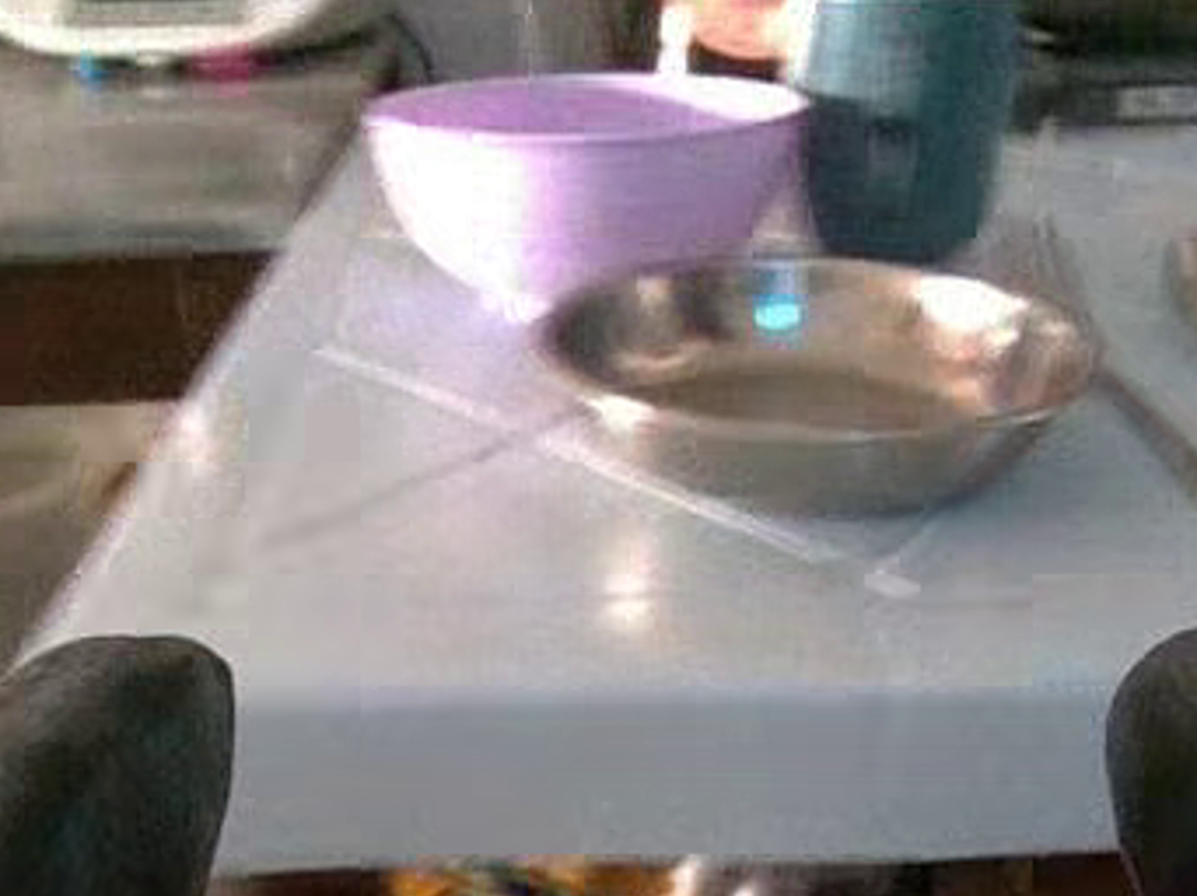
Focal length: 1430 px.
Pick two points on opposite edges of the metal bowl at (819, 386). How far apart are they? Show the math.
True size ~ 12.6 cm
Edge pixels: (572, 386), (1086, 386)
Apparent size = 1086 - 572 = 514 px
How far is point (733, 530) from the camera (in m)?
0.334
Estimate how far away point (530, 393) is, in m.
0.416
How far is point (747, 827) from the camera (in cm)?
28.8
